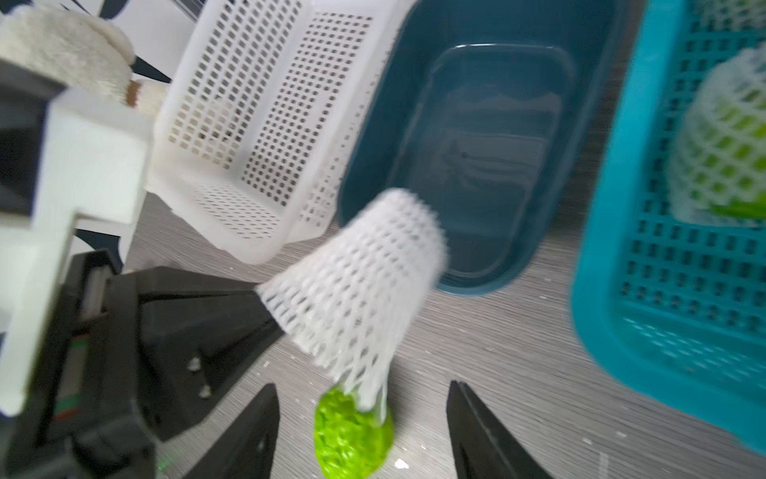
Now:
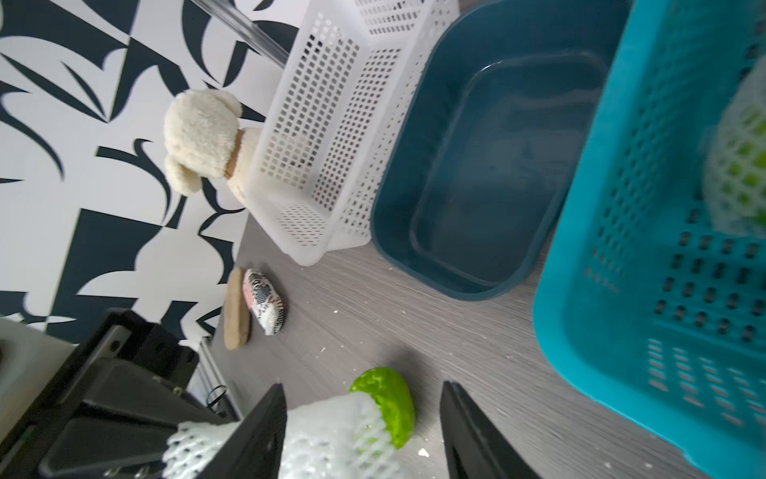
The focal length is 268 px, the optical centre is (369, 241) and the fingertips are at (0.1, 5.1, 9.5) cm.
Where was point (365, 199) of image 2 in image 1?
[327, 181]
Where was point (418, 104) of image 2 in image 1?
[390, 74]
